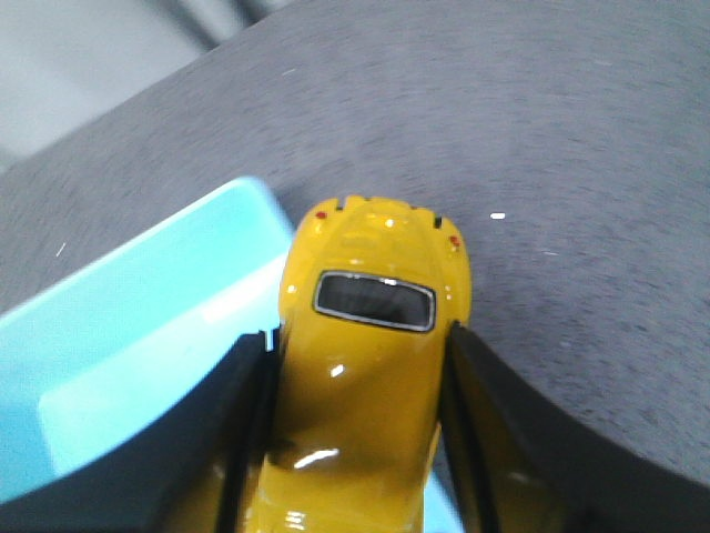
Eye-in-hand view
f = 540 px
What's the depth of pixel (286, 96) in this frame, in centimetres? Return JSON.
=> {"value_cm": 43.8}
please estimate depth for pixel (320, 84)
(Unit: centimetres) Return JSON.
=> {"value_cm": 43.6}
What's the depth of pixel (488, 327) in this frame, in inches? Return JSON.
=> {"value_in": 13.8}
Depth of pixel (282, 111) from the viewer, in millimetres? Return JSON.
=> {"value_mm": 434}
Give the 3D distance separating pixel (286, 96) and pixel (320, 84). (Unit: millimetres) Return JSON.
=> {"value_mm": 28}
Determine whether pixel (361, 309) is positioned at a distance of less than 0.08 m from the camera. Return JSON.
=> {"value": false}
